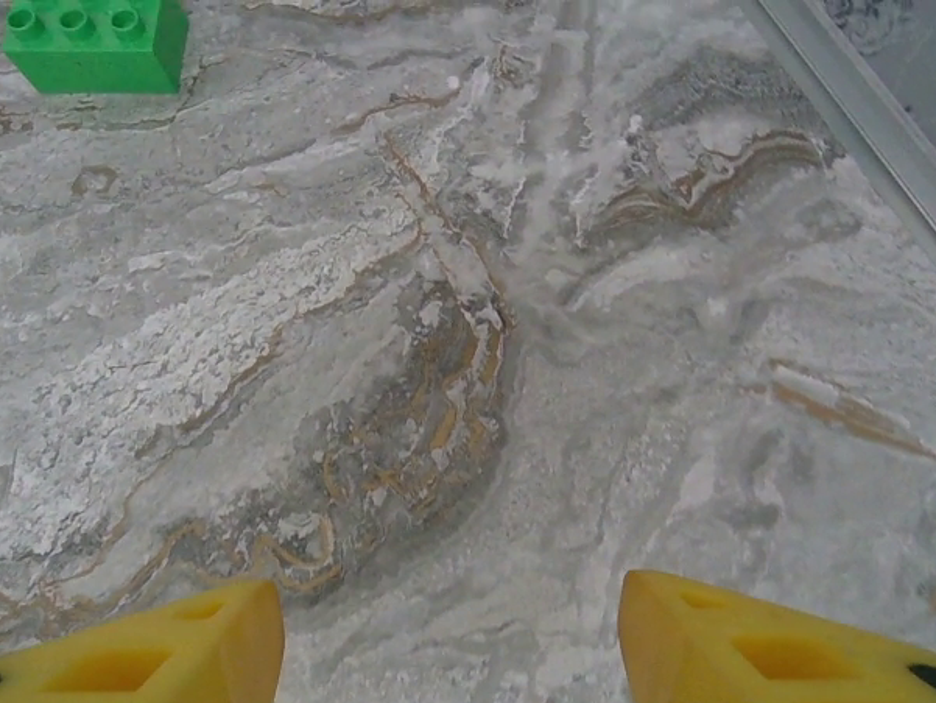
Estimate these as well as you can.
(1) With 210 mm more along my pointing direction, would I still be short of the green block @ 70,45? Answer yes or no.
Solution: no
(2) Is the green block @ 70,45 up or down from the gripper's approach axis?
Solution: up
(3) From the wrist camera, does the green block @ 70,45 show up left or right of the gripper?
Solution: left
